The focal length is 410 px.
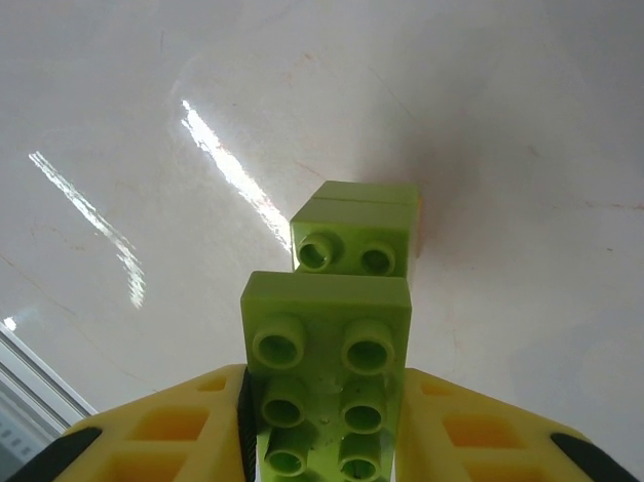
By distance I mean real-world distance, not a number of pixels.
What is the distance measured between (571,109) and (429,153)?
0.052 metres

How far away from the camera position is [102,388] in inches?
11.16

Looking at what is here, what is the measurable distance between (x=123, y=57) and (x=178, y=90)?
28 mm

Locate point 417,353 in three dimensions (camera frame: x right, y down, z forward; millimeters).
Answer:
(49, 58, 208)

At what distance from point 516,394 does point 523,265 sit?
0.074 meters

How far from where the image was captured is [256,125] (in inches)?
6.96

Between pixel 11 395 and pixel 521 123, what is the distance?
0.399 m

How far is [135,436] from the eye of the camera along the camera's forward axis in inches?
2.45

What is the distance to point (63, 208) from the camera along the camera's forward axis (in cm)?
22.2

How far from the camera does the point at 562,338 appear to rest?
186 millimetres

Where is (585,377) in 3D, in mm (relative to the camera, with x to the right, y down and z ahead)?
(126, 66, 192)

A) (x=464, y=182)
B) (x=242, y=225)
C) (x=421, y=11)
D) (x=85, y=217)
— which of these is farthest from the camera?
(x=85, y=217)

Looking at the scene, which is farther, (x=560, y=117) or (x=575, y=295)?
(x=575, y=295)

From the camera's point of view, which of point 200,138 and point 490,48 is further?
point 200,138

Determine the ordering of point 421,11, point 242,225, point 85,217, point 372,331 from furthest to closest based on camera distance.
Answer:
point 85,217, point 242,225, point 421,11, point 372,331

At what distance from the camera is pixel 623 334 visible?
17.9 centimetres

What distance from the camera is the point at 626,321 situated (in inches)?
6.93

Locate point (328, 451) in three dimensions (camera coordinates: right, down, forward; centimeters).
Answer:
(0.1, 4.7, 8.9)

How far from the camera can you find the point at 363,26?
0.151 m

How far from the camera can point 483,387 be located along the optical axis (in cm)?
20.7

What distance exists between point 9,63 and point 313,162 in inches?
6.14

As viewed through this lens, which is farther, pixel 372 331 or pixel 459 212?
pixel 459 212

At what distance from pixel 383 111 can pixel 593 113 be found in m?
0.076
